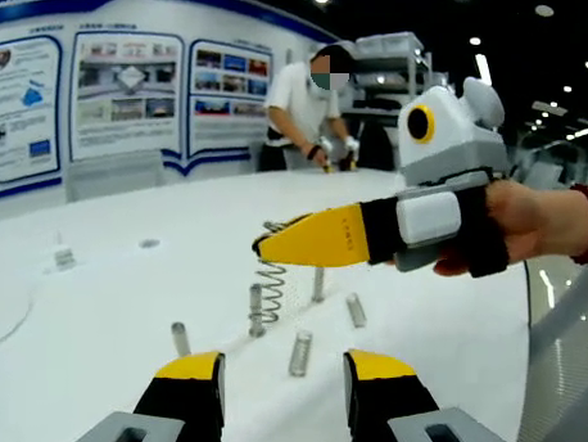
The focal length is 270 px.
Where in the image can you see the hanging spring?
(270, 293)

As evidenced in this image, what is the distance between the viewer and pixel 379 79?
3438 millimetres

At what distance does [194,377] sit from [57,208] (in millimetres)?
976

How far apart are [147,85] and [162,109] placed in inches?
10.11

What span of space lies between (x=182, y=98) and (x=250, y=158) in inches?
38.49

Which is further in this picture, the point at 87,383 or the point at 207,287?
the point at 207,287

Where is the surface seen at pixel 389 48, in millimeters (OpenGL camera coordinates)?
(898, 1580, -2029)

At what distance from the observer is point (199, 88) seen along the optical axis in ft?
6.907

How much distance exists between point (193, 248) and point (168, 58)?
83.54 inches

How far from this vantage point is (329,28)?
3086 mm

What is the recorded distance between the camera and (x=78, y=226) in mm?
526

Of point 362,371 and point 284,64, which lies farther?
point 284,64

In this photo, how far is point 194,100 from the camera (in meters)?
2.109

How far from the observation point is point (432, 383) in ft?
0.640

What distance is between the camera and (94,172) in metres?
0.844

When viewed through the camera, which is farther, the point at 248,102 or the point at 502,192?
the point at 248,102

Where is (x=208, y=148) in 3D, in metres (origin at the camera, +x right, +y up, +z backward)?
(-0.780, 0.672, -2.364)

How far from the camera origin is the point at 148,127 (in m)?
1.882
